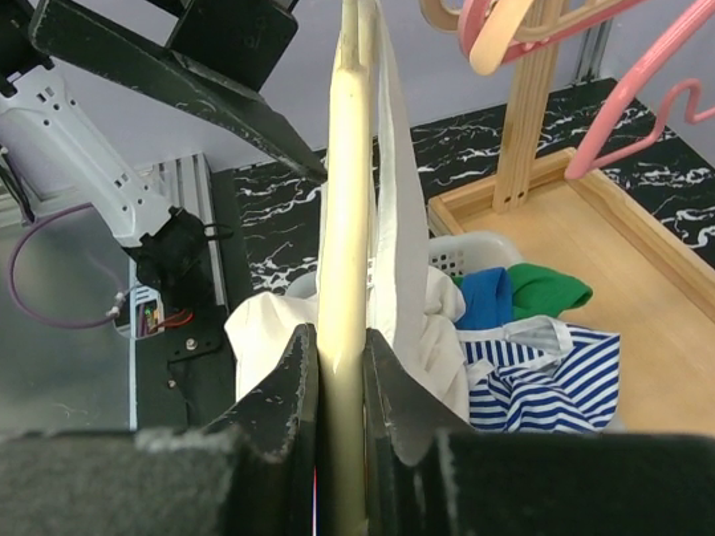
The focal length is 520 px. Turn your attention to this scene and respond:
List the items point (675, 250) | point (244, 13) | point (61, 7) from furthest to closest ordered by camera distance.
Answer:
point (675, 250)
point (244, 13)
point (61, 7)

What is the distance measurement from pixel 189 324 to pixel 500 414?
0.414 metres

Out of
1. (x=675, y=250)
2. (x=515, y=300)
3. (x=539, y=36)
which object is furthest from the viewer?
(x=675, y=250)

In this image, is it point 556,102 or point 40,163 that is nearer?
point 40,163

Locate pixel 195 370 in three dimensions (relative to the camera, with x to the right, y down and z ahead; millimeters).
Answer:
(-199, 126, 633)

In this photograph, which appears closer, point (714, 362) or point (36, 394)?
point (714, 362)

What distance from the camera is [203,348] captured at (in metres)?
0.649

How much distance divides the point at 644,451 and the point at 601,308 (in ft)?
2.176

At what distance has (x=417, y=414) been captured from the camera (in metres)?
0.084

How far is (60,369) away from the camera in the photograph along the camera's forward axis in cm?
65.5

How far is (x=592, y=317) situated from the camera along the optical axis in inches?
24.68

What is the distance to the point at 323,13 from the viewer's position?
0.777 meters

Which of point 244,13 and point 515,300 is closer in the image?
point 244,13

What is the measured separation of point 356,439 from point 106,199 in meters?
0.522

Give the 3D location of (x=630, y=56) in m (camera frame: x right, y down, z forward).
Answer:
(0.464, -0.360, 0.881)

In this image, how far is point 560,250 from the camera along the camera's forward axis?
0.695 metres

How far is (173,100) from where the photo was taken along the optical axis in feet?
0.687

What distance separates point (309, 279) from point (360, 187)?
1.450 ft

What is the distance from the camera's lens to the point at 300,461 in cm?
6.8

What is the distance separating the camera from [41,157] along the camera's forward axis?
2.655 feet

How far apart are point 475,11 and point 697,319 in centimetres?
49.6

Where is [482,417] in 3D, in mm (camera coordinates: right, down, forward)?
(109, 131, 455)

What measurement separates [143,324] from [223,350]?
127mm
